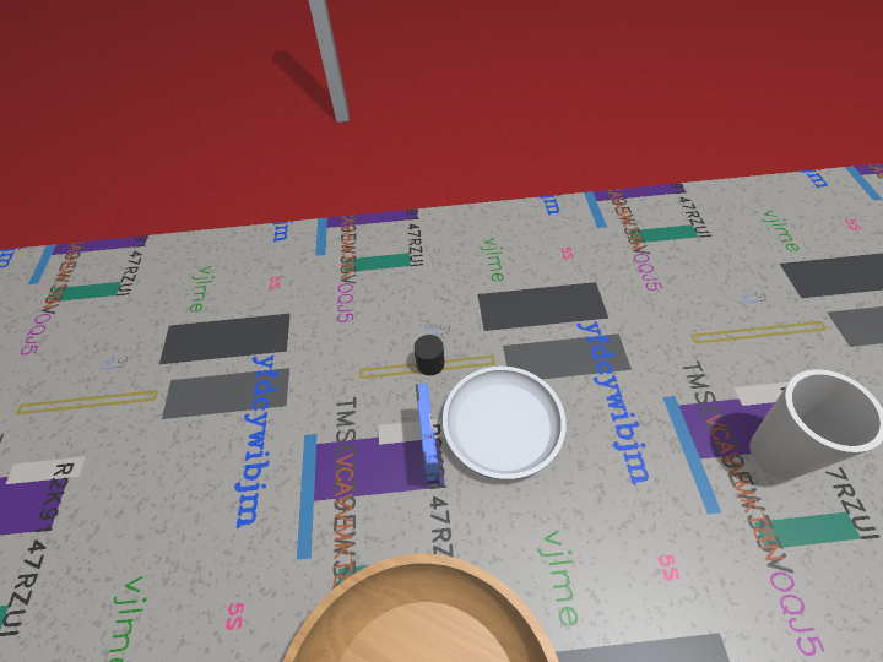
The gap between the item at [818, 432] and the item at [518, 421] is 113 mm.
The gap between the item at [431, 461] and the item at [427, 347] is 28 mm.
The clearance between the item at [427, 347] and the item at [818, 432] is 198 mm.
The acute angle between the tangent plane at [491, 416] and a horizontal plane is 0°.
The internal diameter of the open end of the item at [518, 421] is 72 mm.
